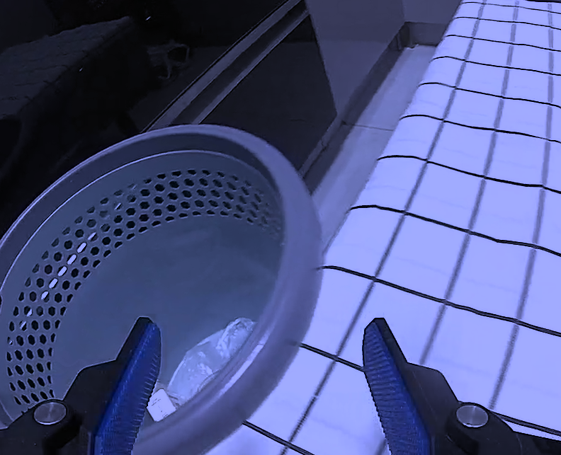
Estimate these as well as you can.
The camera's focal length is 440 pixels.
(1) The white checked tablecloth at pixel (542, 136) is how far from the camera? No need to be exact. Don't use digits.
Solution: Twenty-six centimetres.
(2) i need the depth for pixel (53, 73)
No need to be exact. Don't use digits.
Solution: Thirty-seven centimetres.
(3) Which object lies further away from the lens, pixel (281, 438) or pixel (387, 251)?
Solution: Pixel (387, 251).
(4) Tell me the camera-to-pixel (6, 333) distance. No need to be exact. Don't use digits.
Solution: Twenty-eight centimetres.
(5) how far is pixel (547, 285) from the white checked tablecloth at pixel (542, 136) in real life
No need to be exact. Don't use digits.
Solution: Twelve centimetres.
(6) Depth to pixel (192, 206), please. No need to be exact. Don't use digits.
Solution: Thirty-eight centimetres.
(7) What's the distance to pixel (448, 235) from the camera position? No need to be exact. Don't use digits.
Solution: Twenty-three centimetres.
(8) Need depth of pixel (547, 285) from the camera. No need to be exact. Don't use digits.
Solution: Nineteen centimetres.
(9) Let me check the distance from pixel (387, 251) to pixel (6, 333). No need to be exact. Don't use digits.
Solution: Twenty-eight centimetres.
